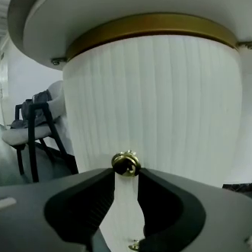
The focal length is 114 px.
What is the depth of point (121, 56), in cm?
9.9
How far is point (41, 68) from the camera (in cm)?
99.0
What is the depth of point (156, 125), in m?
0.105
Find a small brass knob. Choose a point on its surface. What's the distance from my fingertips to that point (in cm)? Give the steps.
Where the fingertips would meet: at (119, 167), depth ≈ 10.7 cm
Small brass knob: at (126, 164), depth ≈ 10.6 cm
Forward = object depth - fingertip depth = 10.6 - 10.7 = -0.1 cm
Right of the fingertips ≈ 0.7 cm
Down from the fingertips ≈ -0.4 cm
Straight-line distance = sqrt(forward^2 + right^2 + down^2) = sqrt((-0.1)^2 + 0.7^2 + (-0.4)^2) = 0.8 cm
